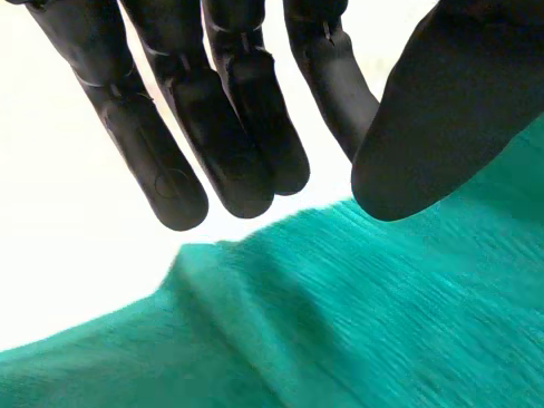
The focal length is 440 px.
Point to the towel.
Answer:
(443,341)

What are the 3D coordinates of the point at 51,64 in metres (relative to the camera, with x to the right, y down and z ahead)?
(-0.270, -0.172, 0.560)

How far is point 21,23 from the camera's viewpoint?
0.539 meters

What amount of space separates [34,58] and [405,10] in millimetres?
567

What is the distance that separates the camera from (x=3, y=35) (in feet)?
1.753

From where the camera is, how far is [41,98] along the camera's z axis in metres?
0.564

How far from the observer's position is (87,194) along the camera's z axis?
61.2 centimetres

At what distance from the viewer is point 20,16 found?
537mm

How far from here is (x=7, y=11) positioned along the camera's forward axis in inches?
20.89

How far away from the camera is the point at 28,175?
1.890ft

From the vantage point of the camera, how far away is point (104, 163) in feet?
1.999

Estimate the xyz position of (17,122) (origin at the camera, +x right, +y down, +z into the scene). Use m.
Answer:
(-0.313, -0.100, 0.559)
